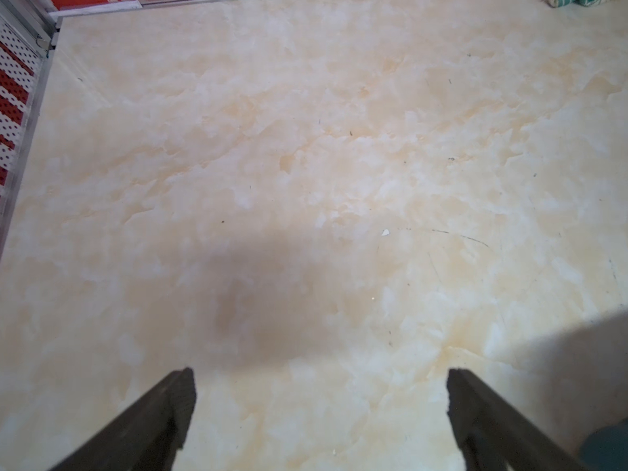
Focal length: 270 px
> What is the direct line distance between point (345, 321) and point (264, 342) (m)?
about 0.062 m
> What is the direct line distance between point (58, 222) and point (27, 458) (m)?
about 0.159 m
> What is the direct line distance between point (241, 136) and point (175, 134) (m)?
about 0.065 m
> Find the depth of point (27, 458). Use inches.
about 7.1 in
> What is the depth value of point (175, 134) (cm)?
about 26.7 cm
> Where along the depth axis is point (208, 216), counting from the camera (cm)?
about 23.7 cm
